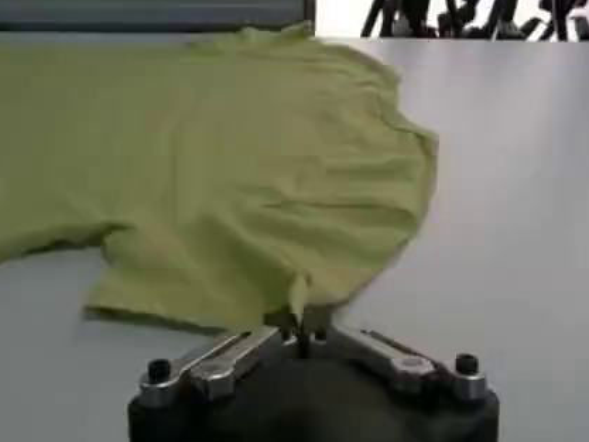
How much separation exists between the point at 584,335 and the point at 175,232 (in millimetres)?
230

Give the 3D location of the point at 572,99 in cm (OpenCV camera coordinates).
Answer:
(27.9, -12.2, 47.0)

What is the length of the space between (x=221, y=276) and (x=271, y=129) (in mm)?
185

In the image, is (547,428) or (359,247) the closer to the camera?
(547,428)

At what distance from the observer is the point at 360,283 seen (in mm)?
258

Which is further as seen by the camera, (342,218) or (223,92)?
(223,92)

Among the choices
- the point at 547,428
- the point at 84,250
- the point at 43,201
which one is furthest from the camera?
the point at 43,201

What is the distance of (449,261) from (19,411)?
23.1 centimetres

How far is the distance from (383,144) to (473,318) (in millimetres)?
181

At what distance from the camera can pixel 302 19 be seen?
1013 mm

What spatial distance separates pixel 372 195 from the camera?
0.321 meters

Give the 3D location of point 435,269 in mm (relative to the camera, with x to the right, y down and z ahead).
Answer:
(81, 28, 271)

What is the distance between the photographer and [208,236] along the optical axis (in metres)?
0.285

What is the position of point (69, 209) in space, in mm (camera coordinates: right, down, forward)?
(-148, -7, 305)

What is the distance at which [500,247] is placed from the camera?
28.7cm

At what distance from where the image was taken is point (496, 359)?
8.76 inches

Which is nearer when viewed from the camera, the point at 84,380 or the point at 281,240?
the point at 84,380

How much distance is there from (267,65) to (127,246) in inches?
13.05

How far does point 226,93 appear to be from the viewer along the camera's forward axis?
0.464m

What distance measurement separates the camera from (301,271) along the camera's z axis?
0.254 metres

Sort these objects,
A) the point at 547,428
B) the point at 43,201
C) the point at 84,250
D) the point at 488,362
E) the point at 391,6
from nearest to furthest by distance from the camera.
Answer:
the point at 547,428 < the point at 488,362 < the point at 84,250 < the point at 43,201 < the point at 391,6

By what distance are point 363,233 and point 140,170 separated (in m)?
0.175

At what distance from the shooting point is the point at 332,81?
0.491 m
